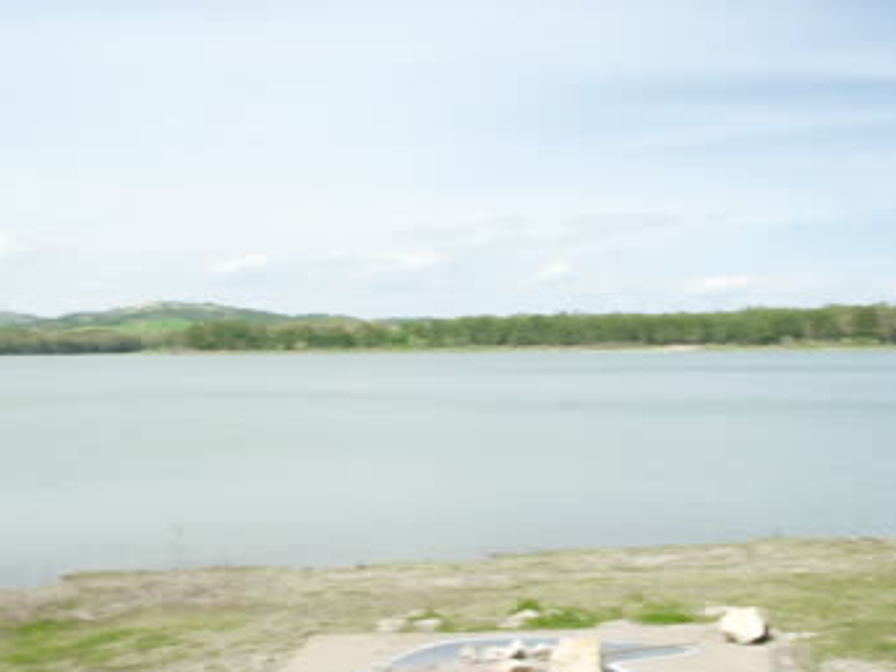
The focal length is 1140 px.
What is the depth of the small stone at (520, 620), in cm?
971.1
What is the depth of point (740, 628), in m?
7.492
